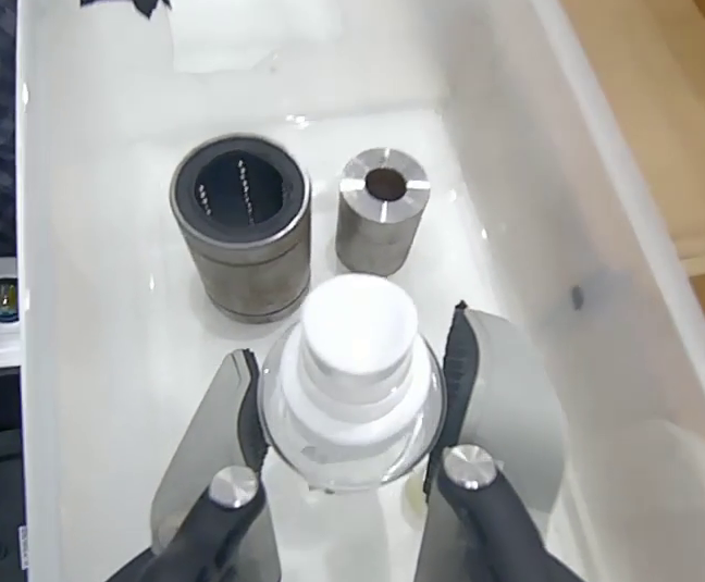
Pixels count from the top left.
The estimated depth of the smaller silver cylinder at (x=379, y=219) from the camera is 22cm.
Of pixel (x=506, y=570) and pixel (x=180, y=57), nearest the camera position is pixel (x=506, y=570).
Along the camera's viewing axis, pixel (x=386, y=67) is 28cm out.
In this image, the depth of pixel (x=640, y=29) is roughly 35cm.
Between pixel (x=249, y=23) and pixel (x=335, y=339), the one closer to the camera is pixel (x=335, y=339).
